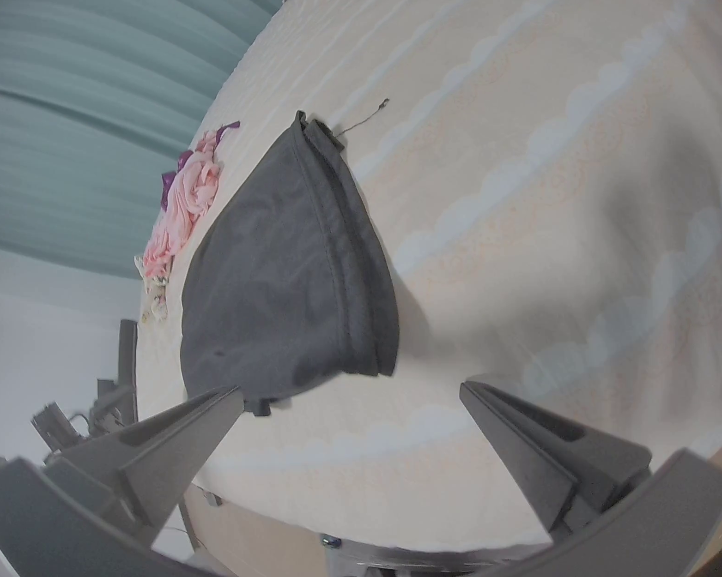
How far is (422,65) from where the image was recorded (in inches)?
5.03

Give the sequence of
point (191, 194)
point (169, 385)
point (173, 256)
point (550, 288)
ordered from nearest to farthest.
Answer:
point (550, 288) < point (191, 194) < point (169, 385) < point (173, 256)

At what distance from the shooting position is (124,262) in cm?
176.3

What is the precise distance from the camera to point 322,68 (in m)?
0.213

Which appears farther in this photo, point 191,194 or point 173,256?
point 173,256

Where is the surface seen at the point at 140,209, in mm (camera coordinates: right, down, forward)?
(-1790, -617, 1416)

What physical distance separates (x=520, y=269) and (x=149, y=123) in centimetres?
190.9

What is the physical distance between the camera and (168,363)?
432mm

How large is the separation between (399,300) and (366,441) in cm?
7.9

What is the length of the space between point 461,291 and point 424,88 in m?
0.135

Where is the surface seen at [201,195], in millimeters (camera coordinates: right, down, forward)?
(-286, -164, 355)

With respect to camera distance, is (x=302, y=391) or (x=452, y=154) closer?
(x=452, y=154)

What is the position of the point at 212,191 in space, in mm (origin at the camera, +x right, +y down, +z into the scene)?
(-266, -172, 361)

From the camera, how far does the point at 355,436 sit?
0.405 feet

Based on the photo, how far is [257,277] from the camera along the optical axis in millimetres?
171

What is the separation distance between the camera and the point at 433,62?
122 millimetres

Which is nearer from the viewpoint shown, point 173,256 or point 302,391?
point 302,391

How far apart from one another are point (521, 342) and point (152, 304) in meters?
0.751

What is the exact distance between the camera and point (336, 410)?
134 millimetres

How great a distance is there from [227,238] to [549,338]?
0.248 meters

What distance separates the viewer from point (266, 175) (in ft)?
0.601

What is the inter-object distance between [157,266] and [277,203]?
0.582 m

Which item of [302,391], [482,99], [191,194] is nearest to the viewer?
[482,99]
